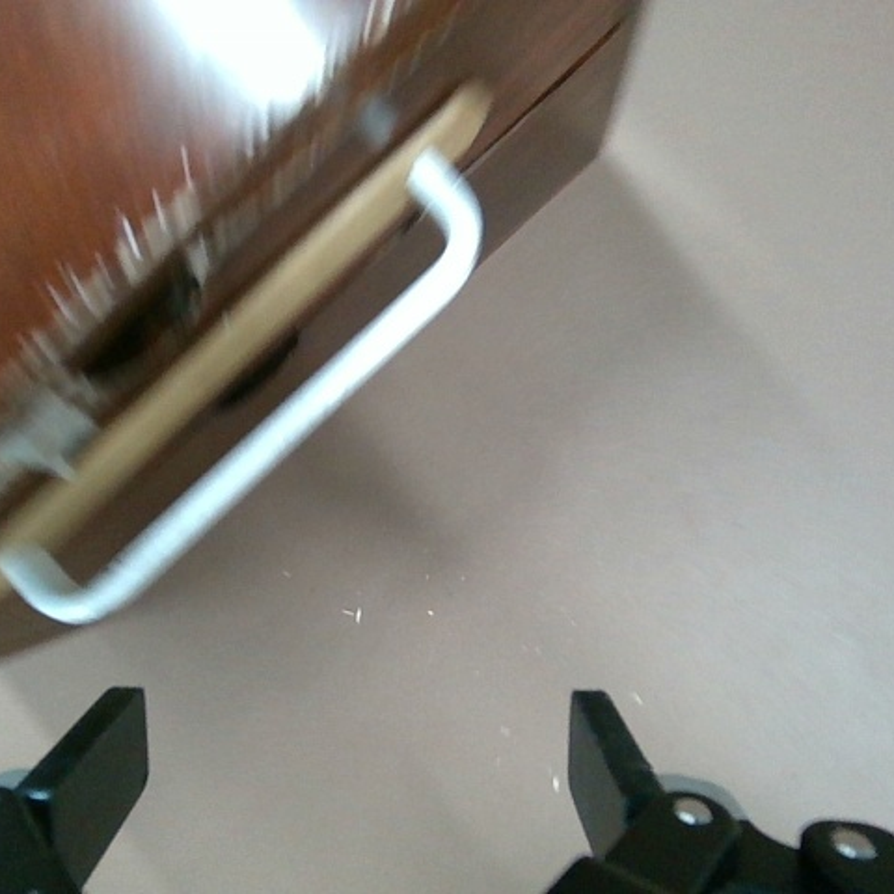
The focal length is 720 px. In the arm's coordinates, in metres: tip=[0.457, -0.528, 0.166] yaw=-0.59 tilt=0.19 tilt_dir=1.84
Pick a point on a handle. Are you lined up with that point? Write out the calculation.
Handle: pixel (30, 568)
Spot straight below the gripper: (438, 597)
Error right in the picture ≈ -0.098 m
Error up in the picture ≈ 0.034 m
Picture right, in the arm's axes = (cos(yaw), sin(yaw)) = (cos(-0.59), sin(-0.59)) = (0.831, -0.556)
Picture up, in the arm's axes = (-sin(yaw), cos(yaw)) = (0.556, 0.831)
Move = error right * picture right + error up * picture up = -0.098 * (0.831, -0.556) + 0.034 * (0.556, 0.831) = (-0.063, 0.083) m
Goal = tip + move = (0.457, -0.528) + (-0.063, 0.083) = (0.394, -0.445) m
Length of the move = sqrt((-0.063)^2 + 0.083^2) = 0.104 m
Lined up (within 0.02 m)? 0.104 >= 0.02, so no
